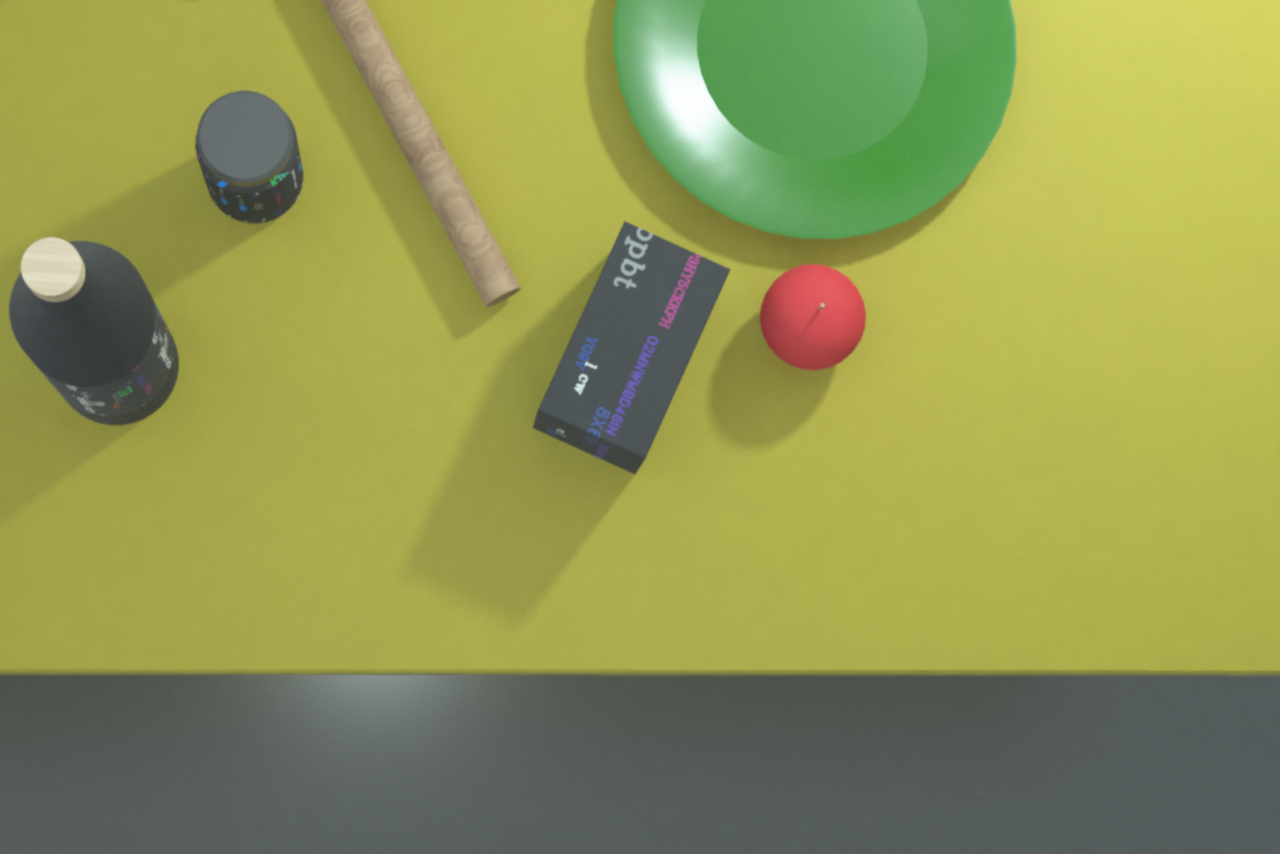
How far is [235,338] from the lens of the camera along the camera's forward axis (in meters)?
1.663

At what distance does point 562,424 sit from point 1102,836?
981 mm

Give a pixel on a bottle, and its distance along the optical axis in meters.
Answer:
(93, 330), 1.433 meters

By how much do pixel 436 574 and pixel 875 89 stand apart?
1.368 ft

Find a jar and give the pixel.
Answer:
(249, 157)

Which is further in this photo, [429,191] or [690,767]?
[690,767]

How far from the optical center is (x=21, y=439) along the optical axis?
64.69 inches

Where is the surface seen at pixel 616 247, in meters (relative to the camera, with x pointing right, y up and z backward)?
(-0.014, 0.108, -1.612)

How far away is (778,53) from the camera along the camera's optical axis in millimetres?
1713

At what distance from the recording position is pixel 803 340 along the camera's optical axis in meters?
1.636

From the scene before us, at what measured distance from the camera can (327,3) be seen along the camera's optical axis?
1677mm

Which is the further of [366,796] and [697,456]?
[366,796]

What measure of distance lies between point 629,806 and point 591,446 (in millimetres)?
792

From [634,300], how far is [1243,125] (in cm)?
43.0

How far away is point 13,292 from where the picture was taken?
146.4cm

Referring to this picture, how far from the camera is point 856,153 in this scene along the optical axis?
5.603 ft

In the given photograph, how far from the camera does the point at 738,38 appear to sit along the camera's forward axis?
1.712 metres

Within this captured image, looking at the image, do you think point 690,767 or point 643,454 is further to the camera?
point 690,767

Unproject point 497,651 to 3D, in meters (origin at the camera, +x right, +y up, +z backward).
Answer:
(-0.088, -0.138, -1.648)
